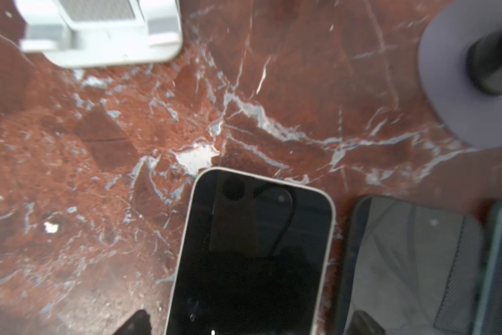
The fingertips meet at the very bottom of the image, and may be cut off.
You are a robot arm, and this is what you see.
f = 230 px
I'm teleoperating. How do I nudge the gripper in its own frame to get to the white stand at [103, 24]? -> Left by 2.7 inches, up by 4.0 inches and forward by 2.5 inches
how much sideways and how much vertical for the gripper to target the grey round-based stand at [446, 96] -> Right by 4.4 inches and up by 2.8 inches
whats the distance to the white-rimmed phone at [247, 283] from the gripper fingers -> About 0.9 inches
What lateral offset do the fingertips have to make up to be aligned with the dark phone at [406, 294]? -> Right by 3.2 inches
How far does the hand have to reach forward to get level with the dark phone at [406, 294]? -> About 0.9 inches
